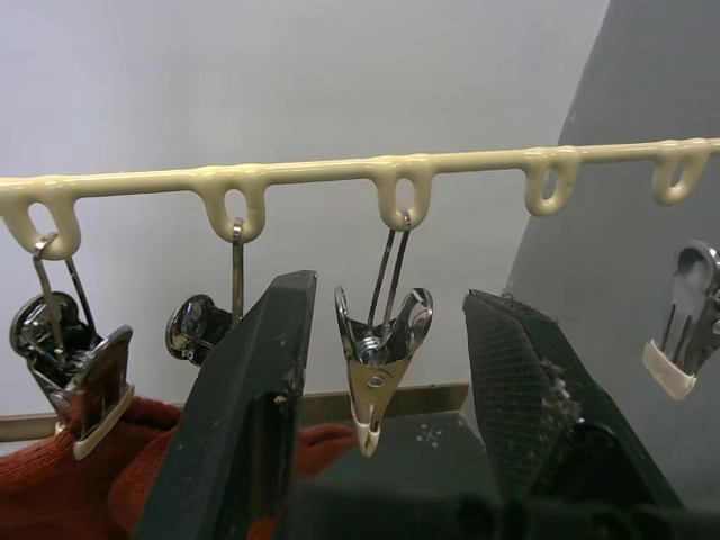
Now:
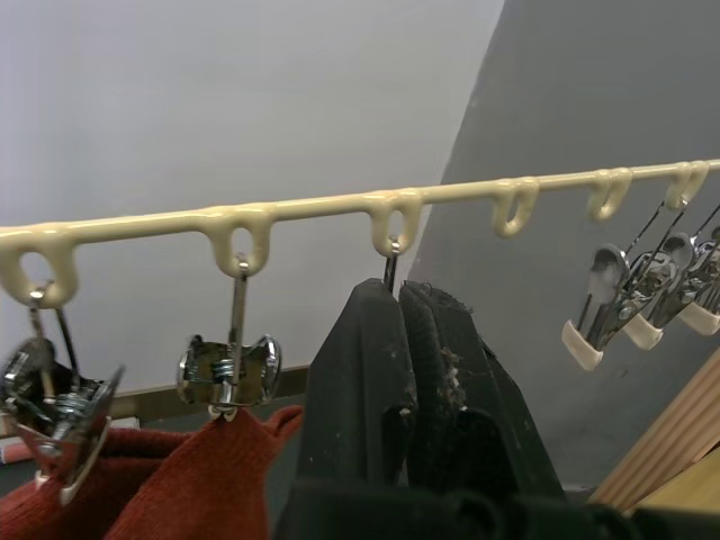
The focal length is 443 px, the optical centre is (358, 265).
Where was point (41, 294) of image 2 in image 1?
moved
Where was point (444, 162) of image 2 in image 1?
hidden
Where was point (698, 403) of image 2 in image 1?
out of view
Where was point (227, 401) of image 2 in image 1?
moved
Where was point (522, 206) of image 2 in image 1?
moved
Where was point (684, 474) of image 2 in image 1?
out of view
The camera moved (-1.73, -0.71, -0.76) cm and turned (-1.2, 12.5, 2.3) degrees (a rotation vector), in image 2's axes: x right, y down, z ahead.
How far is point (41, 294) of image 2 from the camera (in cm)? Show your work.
In image 1: it moved, so can't triangulate
Estimated depth: about 10.5 cm
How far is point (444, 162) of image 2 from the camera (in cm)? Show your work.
In image 1: hidden, so can't triangulate
Estimated depth: about 93.6 cm
